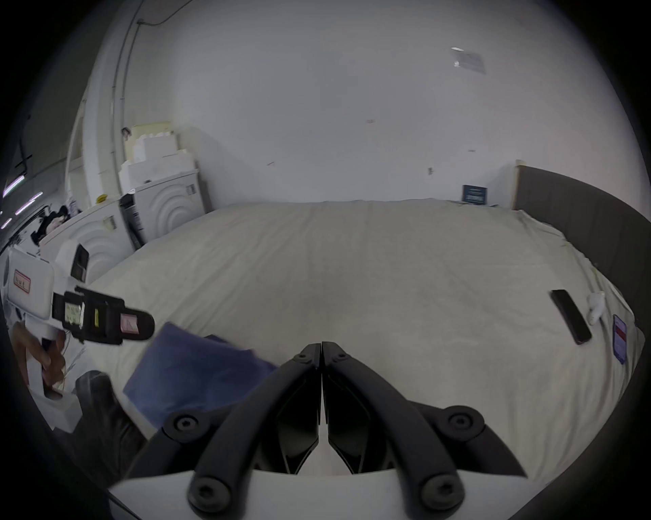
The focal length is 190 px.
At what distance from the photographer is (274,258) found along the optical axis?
19.30 inches

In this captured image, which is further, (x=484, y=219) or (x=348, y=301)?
(x=484, y=219)

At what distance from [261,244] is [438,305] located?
50.2 cm

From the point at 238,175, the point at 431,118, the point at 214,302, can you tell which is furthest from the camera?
the point at 238,175

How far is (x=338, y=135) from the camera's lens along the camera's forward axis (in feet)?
3.17

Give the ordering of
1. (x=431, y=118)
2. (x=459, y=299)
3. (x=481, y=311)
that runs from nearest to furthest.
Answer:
1. (x=481, y=311)
2. (x=459, y=299)
3. (x=431, y=118)

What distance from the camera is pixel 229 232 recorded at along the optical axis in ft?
2.35

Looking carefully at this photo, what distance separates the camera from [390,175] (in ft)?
3.34

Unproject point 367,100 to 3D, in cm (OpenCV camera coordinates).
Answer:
(23.3, -89.8, 82.4)

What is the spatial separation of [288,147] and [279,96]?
1.184 feet

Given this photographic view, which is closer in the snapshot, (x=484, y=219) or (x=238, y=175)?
(x=484, y=219)

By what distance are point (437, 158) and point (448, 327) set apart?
1048 mm

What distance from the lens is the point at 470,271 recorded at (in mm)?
362

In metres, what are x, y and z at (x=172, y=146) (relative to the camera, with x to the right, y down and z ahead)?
(-1.090, -0.810, 0.918)

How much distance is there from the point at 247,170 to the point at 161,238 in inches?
28.95

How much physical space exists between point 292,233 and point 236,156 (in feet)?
3.22

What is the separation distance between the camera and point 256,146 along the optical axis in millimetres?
1093

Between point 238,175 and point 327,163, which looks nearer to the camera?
point 327,163

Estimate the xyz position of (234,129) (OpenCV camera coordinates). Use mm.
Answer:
(-642, -916, 1051)

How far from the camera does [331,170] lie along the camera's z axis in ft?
3.55

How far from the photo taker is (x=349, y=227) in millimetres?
642

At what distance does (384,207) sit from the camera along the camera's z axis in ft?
2.81

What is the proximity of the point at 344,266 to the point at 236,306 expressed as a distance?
244 millimetres
